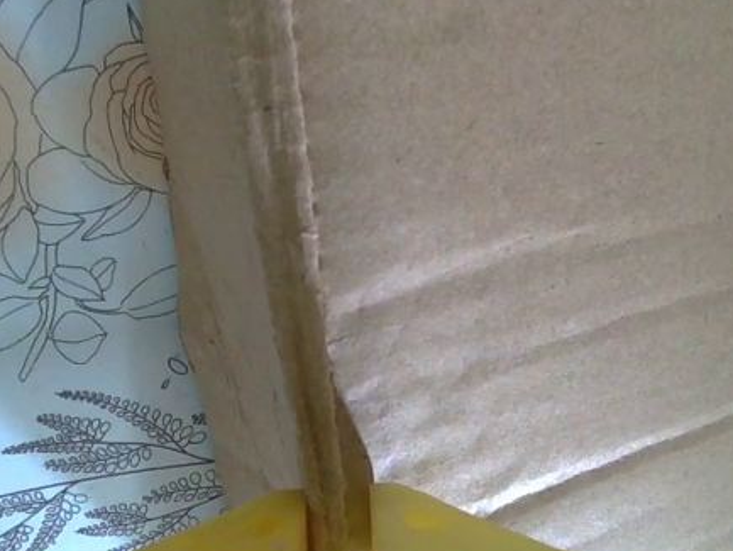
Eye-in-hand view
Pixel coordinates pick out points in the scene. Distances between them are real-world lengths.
Quick check: how far is the spot at pixel (212, 429) from the spot at pixel (576, 80)?
roughly 4.2 inches
Quick check: how far is the spot at pixel (711, 392) from the spot at pixel (425, 46)?
roughly 5.2 inches
Quick check: how far is the spot at pixel (571, 234) from the spot at pixel (454, 99)?
roughly 1.8 inches
Quick one: the spot at pixel (571, 234) or the spot at pixel (425, 46), which is farther out from the camera?
the spot at pixel (571, 234)
Determine the additional camera distance of the spot at pixel (711, 392) over the spot at pixel (576, 80).
roughly 1.8 inches
Depth of the spot at pixel (212, 429) from the viewer?
roughly 5.0 inches
I'd like the distance from the camera to the spot at pixel (471, 89).
roughly 5.2 inches
Is the gap between the camera and the spot at pixel (454, 99) smaller than 2 inches?
no
